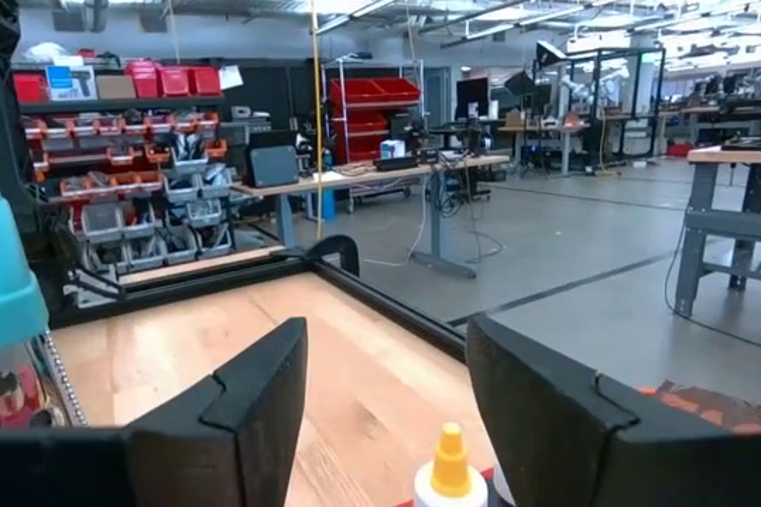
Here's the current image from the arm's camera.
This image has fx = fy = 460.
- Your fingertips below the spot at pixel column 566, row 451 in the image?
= no
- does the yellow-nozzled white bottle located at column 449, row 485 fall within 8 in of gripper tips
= yes
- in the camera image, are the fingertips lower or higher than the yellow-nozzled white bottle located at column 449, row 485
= higher
